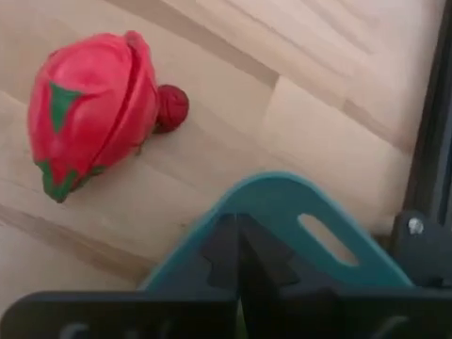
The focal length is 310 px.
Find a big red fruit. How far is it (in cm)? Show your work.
Location: (88, 99)
Endpoints: (29, 136), (157, 89)
Apparent size = √((157 − 29)² + (136 − 89)²) = 136 px
Actual size ≈ 5.3 cm
Depth = focal length × actual size / apparent size = 310 × 5.3 / 136 = 12.1 cm
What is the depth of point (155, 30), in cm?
17.7
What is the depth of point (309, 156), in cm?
19.3
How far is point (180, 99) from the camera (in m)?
0.149
